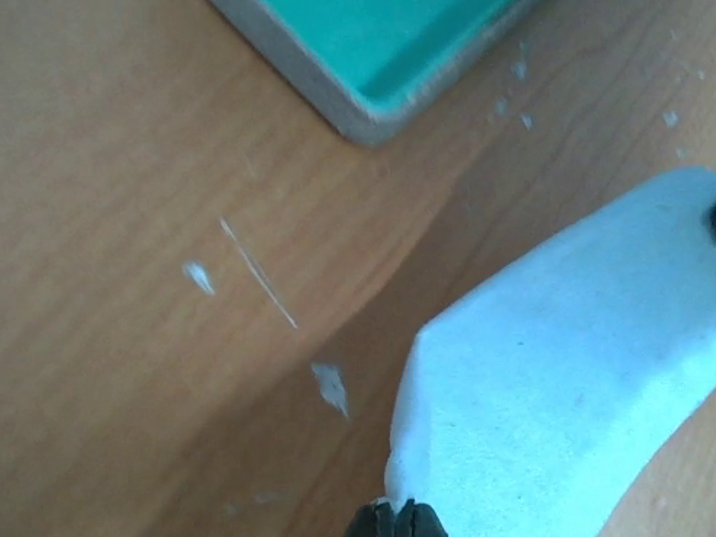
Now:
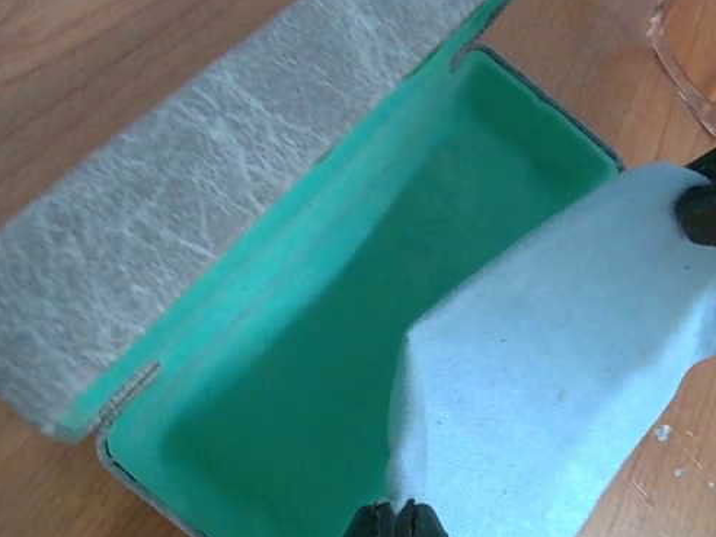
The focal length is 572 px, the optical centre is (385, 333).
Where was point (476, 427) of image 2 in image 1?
moved
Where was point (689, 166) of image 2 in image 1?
moved
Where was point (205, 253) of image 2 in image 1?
moved
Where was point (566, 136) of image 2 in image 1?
out of view
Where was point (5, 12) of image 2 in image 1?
out of view
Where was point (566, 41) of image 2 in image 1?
out of view
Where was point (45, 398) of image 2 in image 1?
moved
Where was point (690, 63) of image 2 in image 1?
out of view
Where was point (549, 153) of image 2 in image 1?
out of view
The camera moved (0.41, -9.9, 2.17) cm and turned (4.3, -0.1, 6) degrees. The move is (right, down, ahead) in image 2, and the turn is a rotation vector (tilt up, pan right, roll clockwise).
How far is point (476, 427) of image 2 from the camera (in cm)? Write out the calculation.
Match in image 1: it moved, so can't triangulate
Depth by eye ≈ 11.7 cm
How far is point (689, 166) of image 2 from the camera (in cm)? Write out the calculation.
Match in image 1: it moved, so can't triangulate
Depth by eye ≈ 13.6 cm
